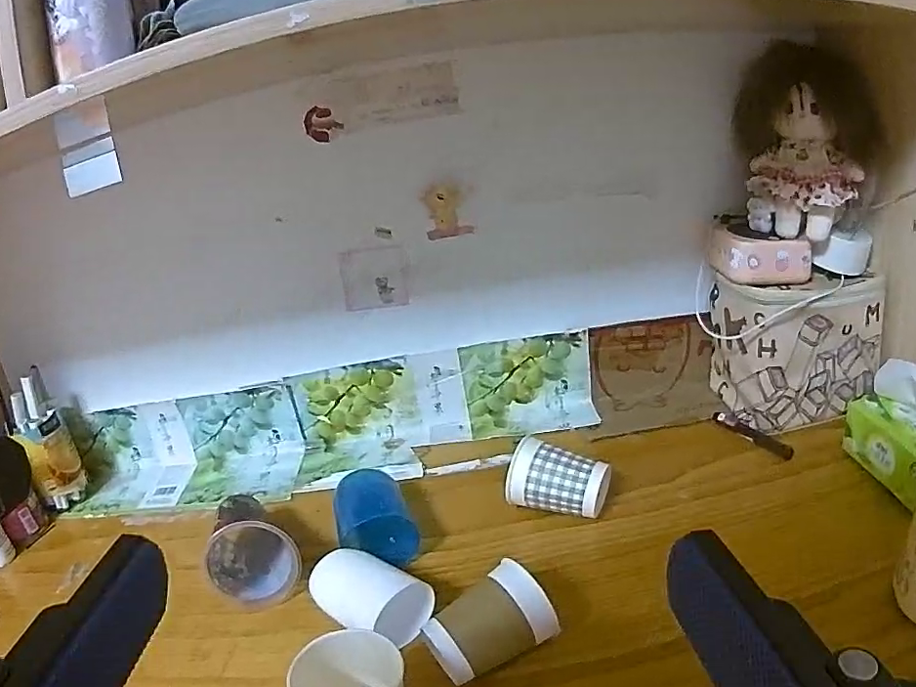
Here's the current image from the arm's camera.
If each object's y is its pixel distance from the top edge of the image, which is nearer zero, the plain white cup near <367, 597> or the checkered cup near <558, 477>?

the checkered cup

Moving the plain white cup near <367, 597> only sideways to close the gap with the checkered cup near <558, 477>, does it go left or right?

right

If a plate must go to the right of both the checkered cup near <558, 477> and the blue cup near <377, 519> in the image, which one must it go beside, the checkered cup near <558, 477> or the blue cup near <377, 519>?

the checkered cup

